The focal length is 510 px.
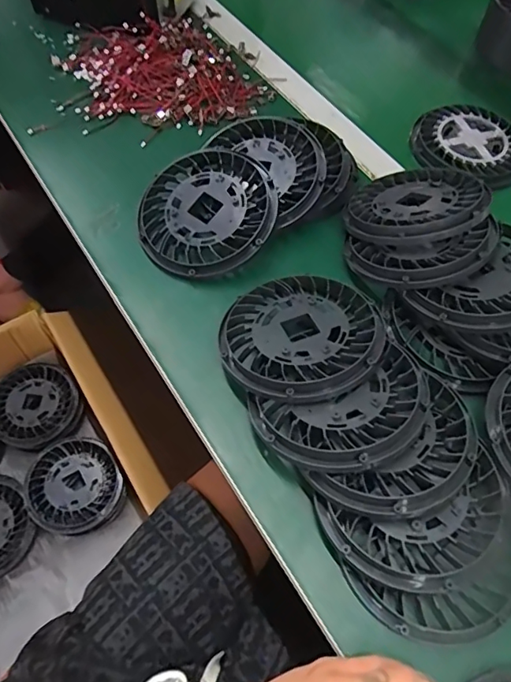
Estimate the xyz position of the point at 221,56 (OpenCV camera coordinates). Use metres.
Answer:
(-0.043, -0.369, 0.640)

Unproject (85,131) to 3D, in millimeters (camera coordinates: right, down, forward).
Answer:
(-198, -245, 585)

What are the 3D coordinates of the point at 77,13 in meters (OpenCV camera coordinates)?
(-0.248, -0.458, 0.694)

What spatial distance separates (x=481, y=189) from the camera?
1.484 feet

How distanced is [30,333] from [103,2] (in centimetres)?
50.9

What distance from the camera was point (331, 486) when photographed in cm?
34.9

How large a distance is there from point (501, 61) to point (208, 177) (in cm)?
51.3

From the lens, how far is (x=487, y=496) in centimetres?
35.2

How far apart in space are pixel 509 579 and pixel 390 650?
0.300 ft

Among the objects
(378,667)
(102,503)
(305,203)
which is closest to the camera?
(378,667)

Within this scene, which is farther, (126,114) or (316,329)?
(126,114)

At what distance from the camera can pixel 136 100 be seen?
60.4cm

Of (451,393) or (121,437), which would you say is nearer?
(451,393)

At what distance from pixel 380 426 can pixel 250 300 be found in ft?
0.529

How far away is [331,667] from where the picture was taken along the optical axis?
0.315 m

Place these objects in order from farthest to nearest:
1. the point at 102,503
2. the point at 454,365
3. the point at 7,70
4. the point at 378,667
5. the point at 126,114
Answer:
the point at 102,503 > the point at 7,70 > the point at 126,114 > the point at 454,365 > the point at 378,667

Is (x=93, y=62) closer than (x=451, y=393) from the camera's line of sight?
No

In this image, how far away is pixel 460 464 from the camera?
0.347 m

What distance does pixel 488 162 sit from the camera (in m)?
0.559

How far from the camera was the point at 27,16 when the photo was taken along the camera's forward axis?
28.04 inches

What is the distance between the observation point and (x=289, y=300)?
44.0cm

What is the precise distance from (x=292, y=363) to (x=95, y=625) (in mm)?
285

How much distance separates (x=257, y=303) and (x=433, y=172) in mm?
239
